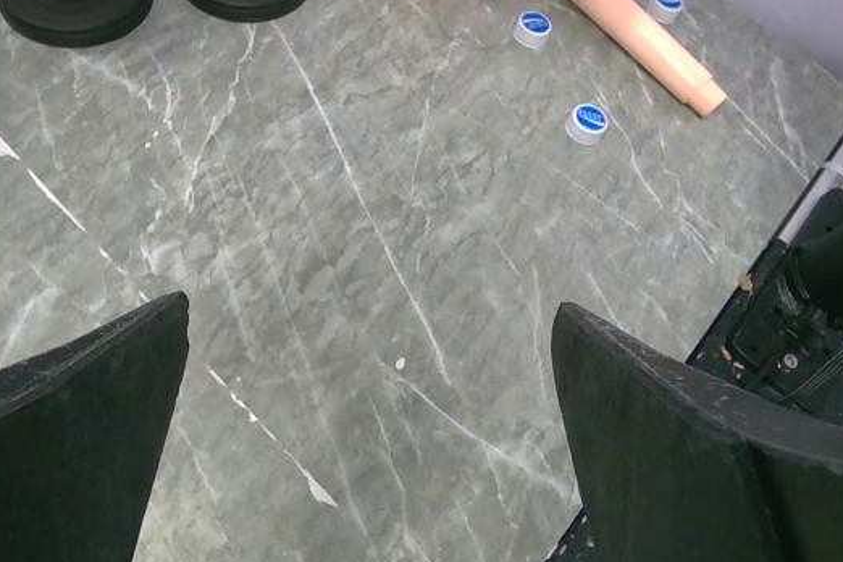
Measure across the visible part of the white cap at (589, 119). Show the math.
Real size ≈ 3.3 cm
Edge pixels: (575, 141), (598, 107)
Apparent size = sqrt((598 - 575)^2 + (141 - 107)^2) = 41 px
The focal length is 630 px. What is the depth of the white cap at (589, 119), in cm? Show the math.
Distance from the camera = focal length * real size / apparent size = 630 * 3.3 / 41 = 50.7 cm
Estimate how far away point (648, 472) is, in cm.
9.1
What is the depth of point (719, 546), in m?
0.072
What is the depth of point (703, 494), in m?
0.076
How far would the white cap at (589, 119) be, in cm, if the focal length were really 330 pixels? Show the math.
Distance from the camera = focal length * real size / apparent size = 330 * 3.3 / 41 = 26.6 cm
